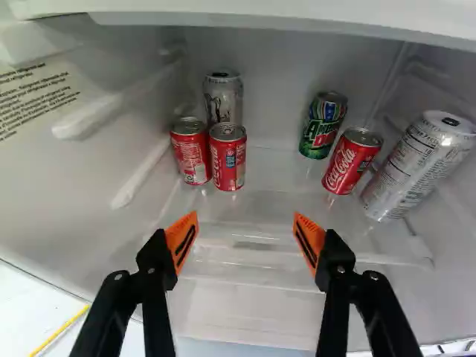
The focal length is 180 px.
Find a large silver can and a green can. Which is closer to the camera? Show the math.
Large silver can: pixel (417, 167), depth ≈ 20.3 cm
Green can: pixel (323, 128), depth ≈ 32.8 cm
Comparison: 20.3 < 32.8
Closer: large silver can
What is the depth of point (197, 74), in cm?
34.3
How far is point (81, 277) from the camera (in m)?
0.156
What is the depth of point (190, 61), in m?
0.328
